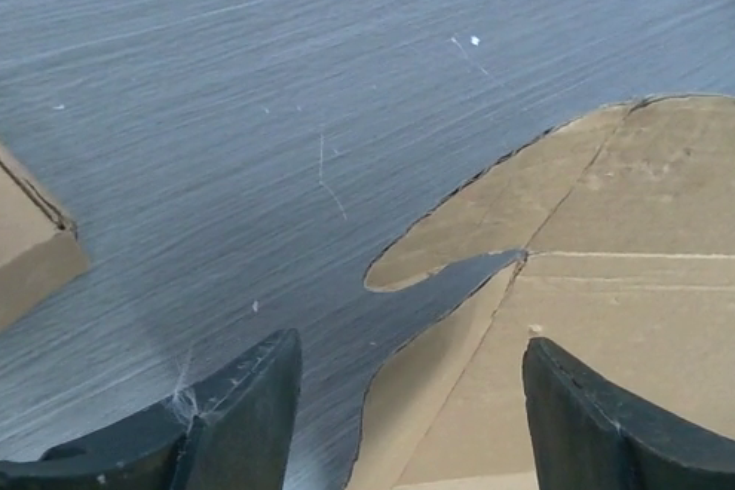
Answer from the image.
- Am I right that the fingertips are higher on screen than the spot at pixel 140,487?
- Yes.
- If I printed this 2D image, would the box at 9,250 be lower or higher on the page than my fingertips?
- The box at 9,250 is higher in the 2D image.
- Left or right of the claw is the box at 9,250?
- Left, that's it.
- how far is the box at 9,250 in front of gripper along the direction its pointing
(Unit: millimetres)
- 70 millimetres from the fingertips.
